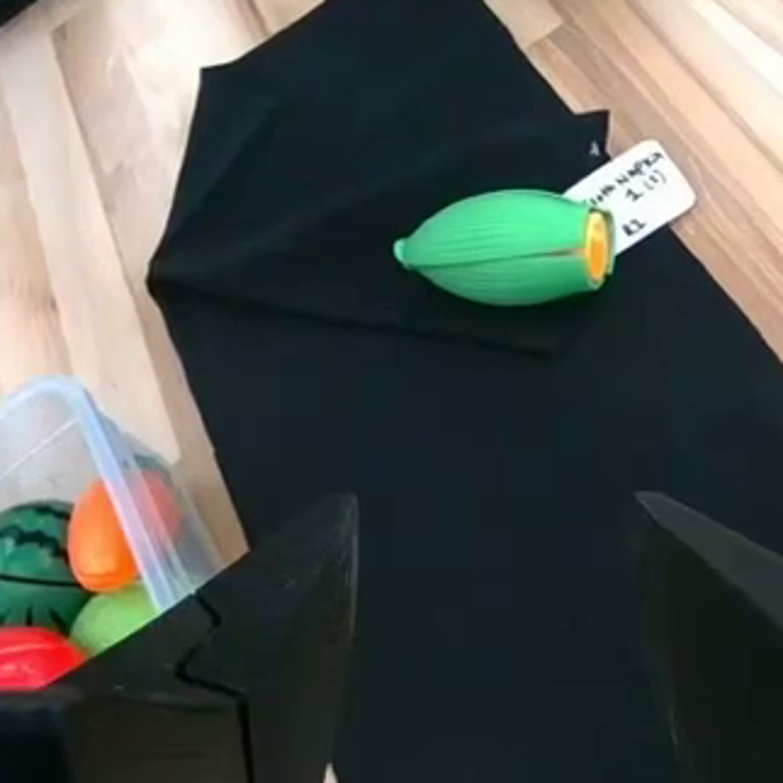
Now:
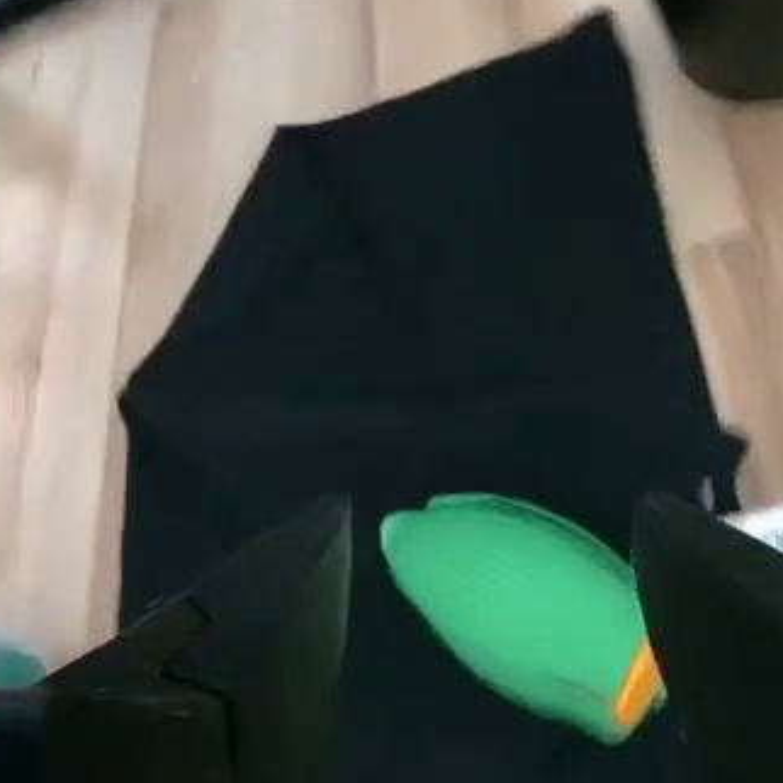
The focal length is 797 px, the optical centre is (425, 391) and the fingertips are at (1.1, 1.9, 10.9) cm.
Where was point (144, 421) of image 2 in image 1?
[174, 284]
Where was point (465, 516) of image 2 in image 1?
[449, 217]
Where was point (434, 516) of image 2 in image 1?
[426, 229]
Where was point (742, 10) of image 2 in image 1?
out of view
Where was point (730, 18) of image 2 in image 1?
out of view
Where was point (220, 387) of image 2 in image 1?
[229, 239]
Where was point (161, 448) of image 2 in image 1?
[195, 298]
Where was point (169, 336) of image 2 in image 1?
[170, 229]
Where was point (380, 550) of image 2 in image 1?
[396, 260]
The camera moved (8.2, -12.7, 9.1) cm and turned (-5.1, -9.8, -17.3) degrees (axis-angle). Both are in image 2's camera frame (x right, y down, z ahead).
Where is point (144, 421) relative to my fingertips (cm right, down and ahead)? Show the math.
Same point in image 1: (174, 284)
Lens distortion: small
Without the rotation = (174, 284) rotated by (5.1, 9.8, 17.3) degrees = (365, 167)
Parallax in y = 167 - 421 = -254 px
Pixels from centre = 167 - 391 = -224 px
Depth = (focal length × move down - pixels from centre × move ahead) / parallax = (797 × (-12.7) - (-224) × 9.1) / (-254) = (-10121.9 - (-2038.4)) / (-254) = -8083.5 / (-254) = 31.8 cm
Right of the camera = (x - centre x) × depth / focal length = (144 - 425) × 31.8 / 797 = -11.2 cm
Down from the camera = (y - centre y) × depth / focal length = (421 - 391) × 31.8 / 797 = 1.2 cm
From the fingertips = (right, down, depth) - fingertips = (-11.2, 1.2, 31.8) - (1.1, 1.9, 10.9) = (-12.3, -0.7, 20.9) cm
If I closed now, would that point be between the fingertips? no
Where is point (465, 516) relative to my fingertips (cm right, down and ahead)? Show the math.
Same point in image 1: (449, 217)
Lens distortion: small
Without the rotation = (449, 217) rotated by (5.1, 9.8, 17.3) degrees = (653, 173)
Parallax in y = 173 - 516 = -343 px
Pixels from centre = 173 - 391 = -218 px
Depth = (focal length × move down - pixels from centre × move ahead) / parallax = (797 × (-12.7) - (-218) × 9.1) / (-343) = (-10121.9 - (-1983.8)) / (-343) = -8138.1 / (-343) = 23.7 cm
Right of the camera = (x - centre x) × depth / focal length = (465 - 425) × 23.7 / 797 = 1.2 cm
Down from the camera = (y - centre y) × depth / focal length = (516 - 391) × 23.7 / 797 = 3.7 cm
From the fingertips = (right, down, depth) - fingertips = (1.2, 3.7, 23.7) - (1.1, 1.9, 10.9) = (0.1, 1.8, 12.8) cm
If I closed now, would that point be between the fingertips? no
